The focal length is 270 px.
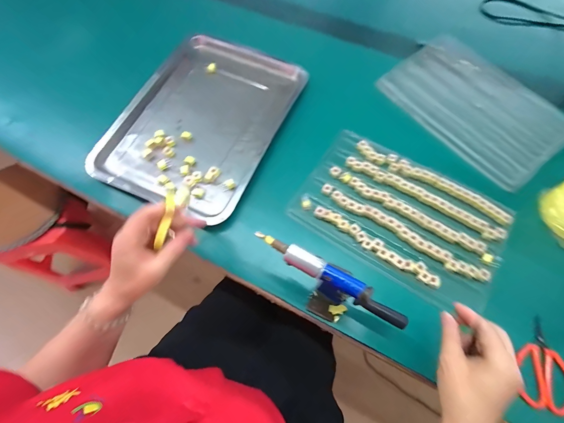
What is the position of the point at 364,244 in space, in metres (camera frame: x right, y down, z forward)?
(0.130, 0.051, 0.418)

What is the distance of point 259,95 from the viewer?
1.854ft

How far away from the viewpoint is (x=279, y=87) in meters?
0.555

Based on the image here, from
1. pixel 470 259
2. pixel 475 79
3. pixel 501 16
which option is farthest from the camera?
pixel 501 16

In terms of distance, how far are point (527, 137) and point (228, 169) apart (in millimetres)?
563

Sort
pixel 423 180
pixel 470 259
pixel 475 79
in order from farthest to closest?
pixel 475 79
pixel 423 180
pixel 470 259

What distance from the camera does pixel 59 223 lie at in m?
0.766

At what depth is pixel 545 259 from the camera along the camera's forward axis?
475mm

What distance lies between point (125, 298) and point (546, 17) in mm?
1000

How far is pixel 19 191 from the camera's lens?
2.800ft

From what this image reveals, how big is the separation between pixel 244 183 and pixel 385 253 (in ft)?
0.841

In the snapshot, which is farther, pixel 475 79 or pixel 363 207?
pixel 475 79

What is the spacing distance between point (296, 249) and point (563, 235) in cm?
42.8

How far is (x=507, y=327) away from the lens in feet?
1.564

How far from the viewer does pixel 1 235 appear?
891 millimetres

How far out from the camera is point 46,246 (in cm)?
76.0

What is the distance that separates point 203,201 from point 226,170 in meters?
0.071

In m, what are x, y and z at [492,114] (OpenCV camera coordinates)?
(0.413, -0.190, 0.522)

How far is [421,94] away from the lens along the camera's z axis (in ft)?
1.871

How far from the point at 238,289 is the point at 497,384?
380mm

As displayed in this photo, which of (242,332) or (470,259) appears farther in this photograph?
(242,332)

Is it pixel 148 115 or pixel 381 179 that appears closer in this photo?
pixel 381 179

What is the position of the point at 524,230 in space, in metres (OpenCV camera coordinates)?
(0.468, 0.036, 0.515)
